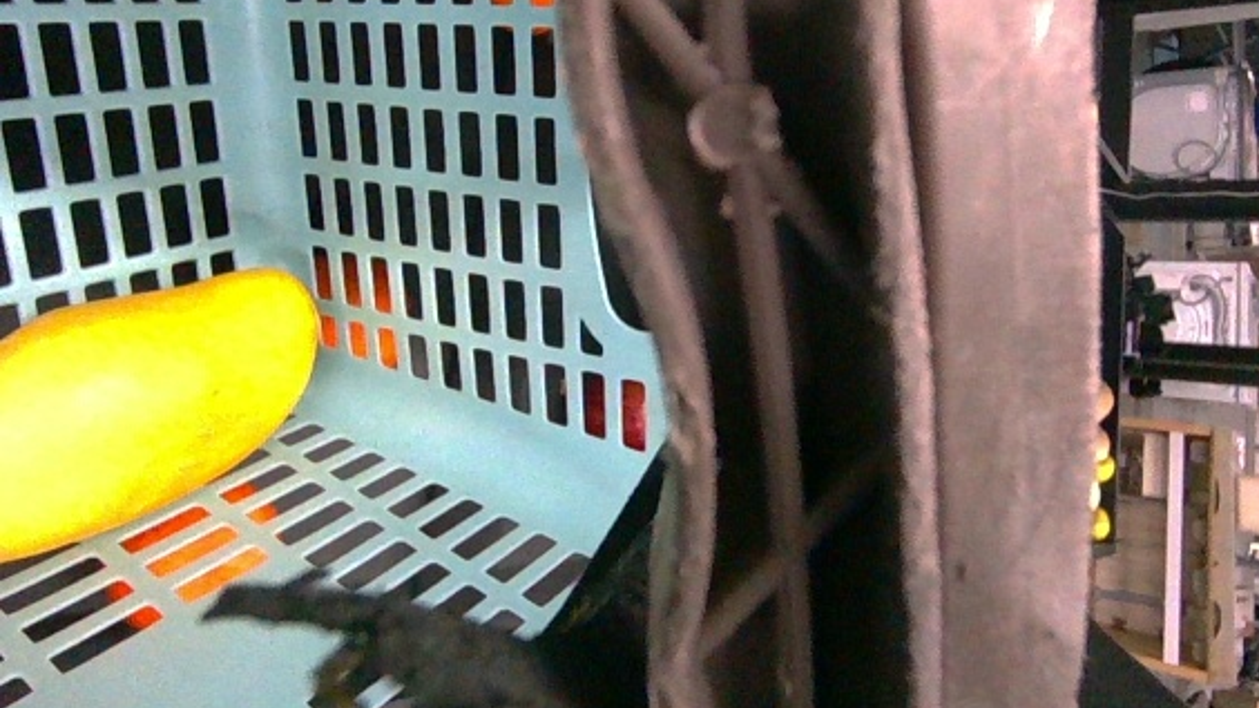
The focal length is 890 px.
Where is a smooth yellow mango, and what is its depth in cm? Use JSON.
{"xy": [135, 403], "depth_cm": 25.5}
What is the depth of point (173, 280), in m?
0.307
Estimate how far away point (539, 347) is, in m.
0.295
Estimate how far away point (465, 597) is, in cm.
25.8
